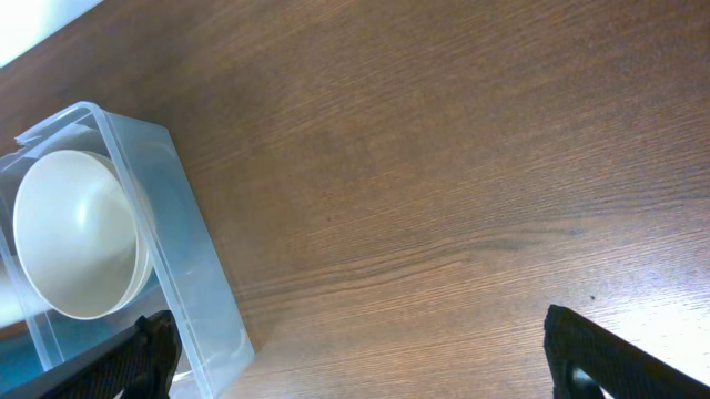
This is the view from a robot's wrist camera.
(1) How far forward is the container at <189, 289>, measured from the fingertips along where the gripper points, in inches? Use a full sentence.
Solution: Depth-wise, along the approach, the container at <189, 289> lies in front of the fingers by 8.1 in.
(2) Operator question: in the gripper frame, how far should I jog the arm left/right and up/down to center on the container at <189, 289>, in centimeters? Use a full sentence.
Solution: To center the container at <189, 289> on the tool axis, the gripper moves 15.9 cm to the left and 15.4 cm down.
